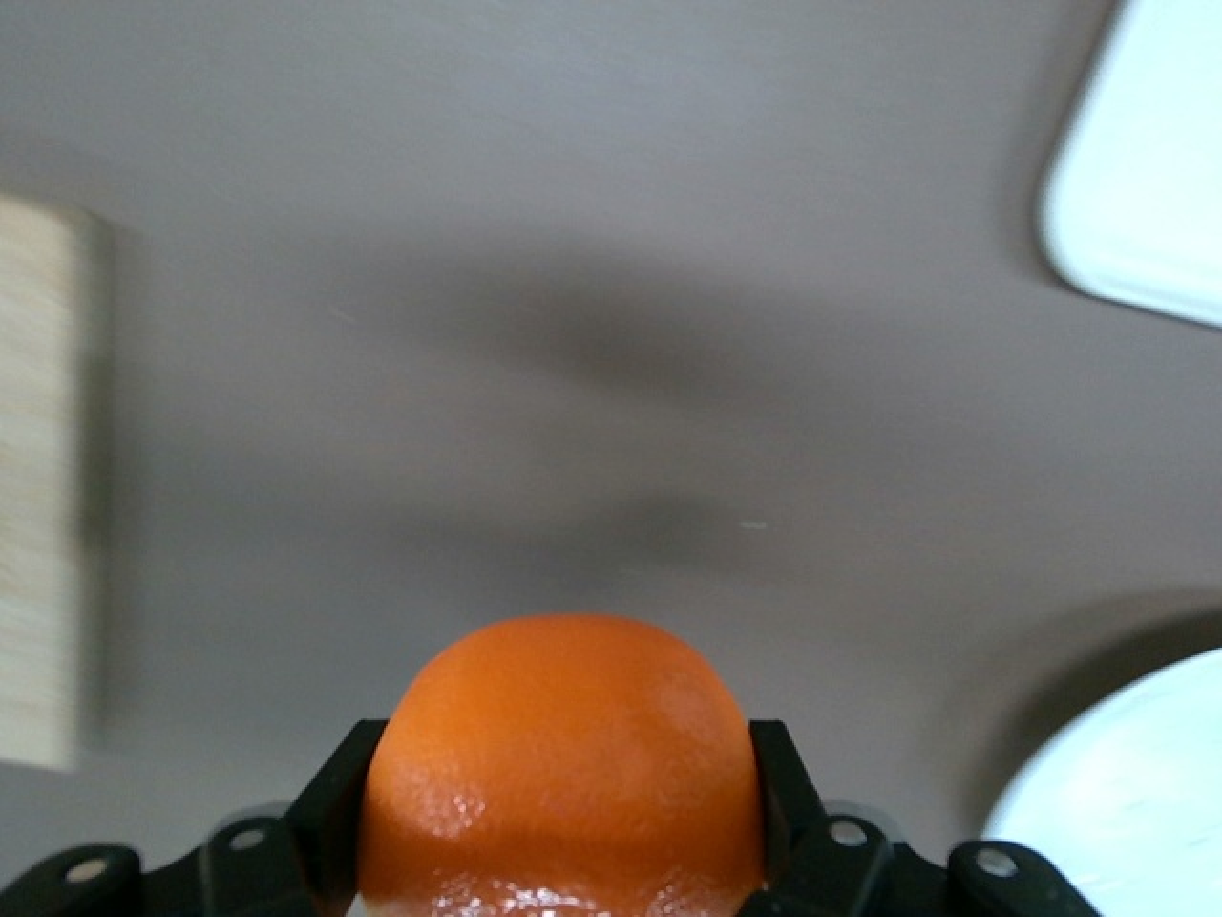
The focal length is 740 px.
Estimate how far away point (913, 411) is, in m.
0.281
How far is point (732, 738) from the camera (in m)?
0.130
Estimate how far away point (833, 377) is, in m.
0.275
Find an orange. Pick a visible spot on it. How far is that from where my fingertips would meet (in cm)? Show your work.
Where the fingertips would meet: at (570, 746), depth ≈ 16.4 cm
Orange: at (562, 772), depth ≈ 11.4 cm
Forward = object depth - fingertip depth = 11.4 - 16.4 = -5.0 cm
Right of the fingertips ≈ 0.2 cm
Down from the fingertips ≈ -1.5 cm
Distance = √(forward² + right² + down²) = √((-5.0)² + 0.2² + (-1.5)²) = 5.2 cm
